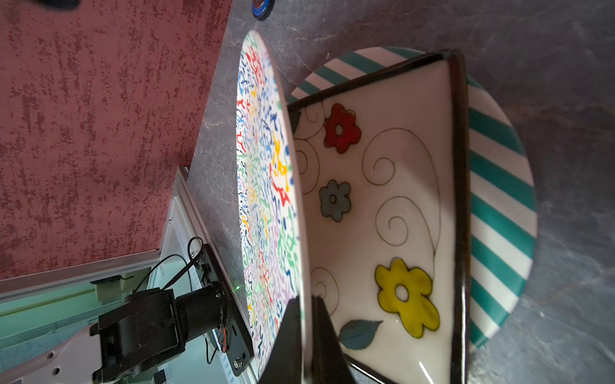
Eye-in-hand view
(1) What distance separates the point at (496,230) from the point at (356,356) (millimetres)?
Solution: They're about 135 mm apart.
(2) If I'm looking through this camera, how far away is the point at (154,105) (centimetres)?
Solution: About 41.9 cm.
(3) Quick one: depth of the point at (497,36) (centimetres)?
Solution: I'd estimate 13.0 cm.
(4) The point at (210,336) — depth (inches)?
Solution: It's roughly 15.9 in from the lens.
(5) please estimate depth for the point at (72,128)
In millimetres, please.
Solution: About 370 mm from the camera.
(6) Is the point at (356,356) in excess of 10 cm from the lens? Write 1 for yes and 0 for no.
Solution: 1
